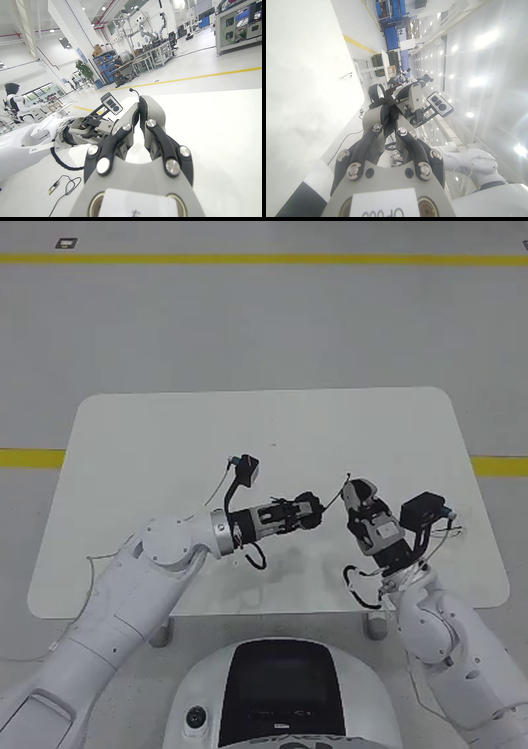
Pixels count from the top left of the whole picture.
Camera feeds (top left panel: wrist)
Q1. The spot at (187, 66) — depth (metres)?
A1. 2.758 m

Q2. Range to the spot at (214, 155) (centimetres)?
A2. 25.6 cm

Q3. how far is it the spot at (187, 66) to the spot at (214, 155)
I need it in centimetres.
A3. 304.6 cm

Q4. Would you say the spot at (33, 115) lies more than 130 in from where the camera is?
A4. No

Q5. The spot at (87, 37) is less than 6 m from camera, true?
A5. Yes

